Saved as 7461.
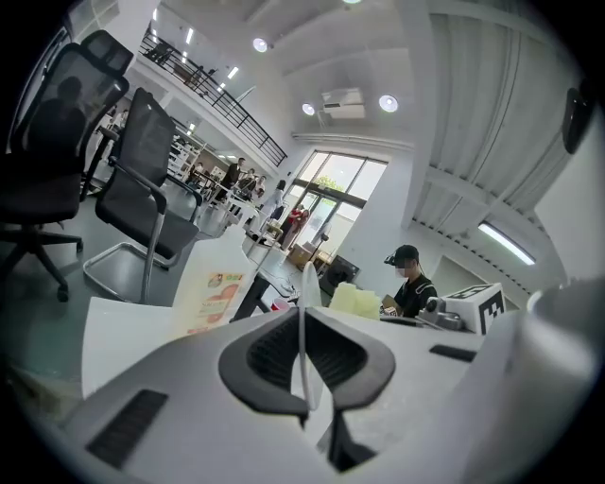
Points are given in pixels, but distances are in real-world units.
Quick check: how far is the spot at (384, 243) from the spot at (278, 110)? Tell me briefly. My estimate is 6.24 m.
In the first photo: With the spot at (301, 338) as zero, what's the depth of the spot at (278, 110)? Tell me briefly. The gap is 4.42 m.
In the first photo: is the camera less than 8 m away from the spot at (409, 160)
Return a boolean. True
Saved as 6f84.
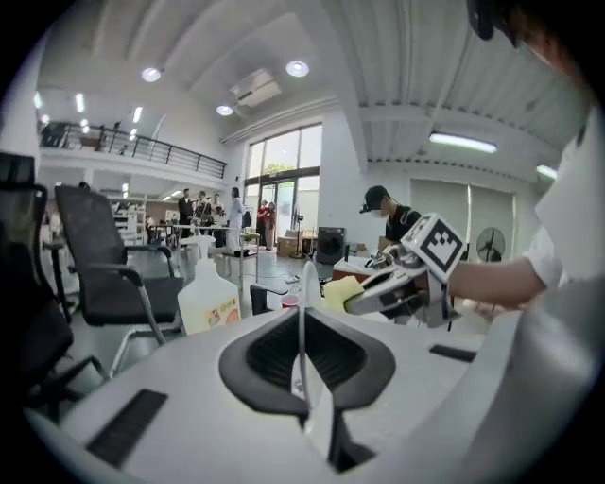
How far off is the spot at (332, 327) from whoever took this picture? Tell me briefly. 0.07 m, roughly.
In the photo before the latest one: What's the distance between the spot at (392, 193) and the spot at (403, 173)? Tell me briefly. Roughly 0.79 m.
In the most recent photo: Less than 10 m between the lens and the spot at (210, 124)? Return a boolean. True
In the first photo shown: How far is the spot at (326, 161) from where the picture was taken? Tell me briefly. Maybe 5.50 m.
